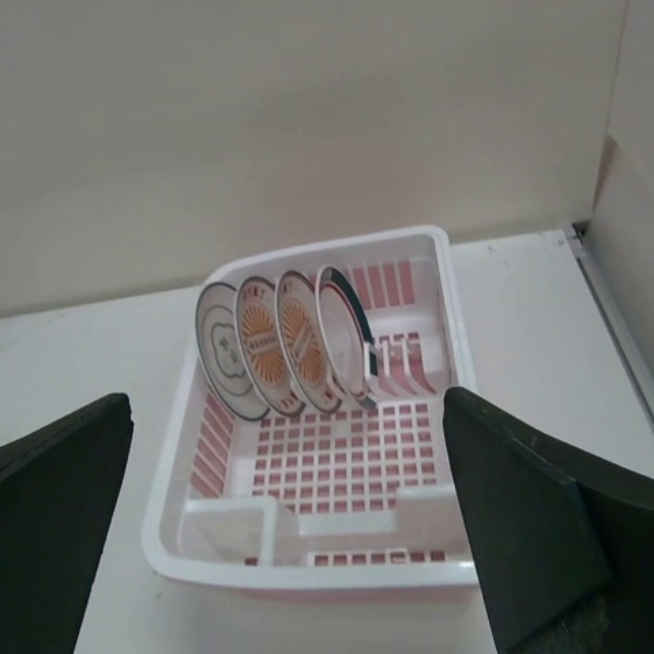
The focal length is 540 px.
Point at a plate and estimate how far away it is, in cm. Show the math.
Pixel: (222, 361)
Edge pixels: (207, 286), (243, 418)
Size in the image = √((243 - 207)² + (418 - 286)²) = 137 px
Real size ≈ 16.4 cm
Depth = focal length · real size / size in the image = 540 · 16.4 / 137 = 64.6 cm
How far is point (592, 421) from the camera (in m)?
0.609
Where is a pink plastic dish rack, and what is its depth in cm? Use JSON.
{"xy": [307, 504], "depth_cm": 60.6}
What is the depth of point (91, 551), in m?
0.121
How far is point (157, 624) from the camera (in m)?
0.573
